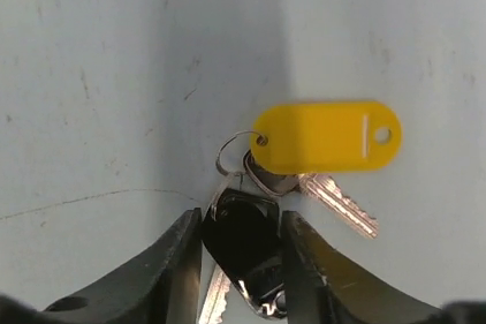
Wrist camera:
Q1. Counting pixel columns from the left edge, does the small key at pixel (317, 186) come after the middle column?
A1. yes

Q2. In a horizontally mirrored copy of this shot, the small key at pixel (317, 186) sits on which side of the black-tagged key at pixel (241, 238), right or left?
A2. left

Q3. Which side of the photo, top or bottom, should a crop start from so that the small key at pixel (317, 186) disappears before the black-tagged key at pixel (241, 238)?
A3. top

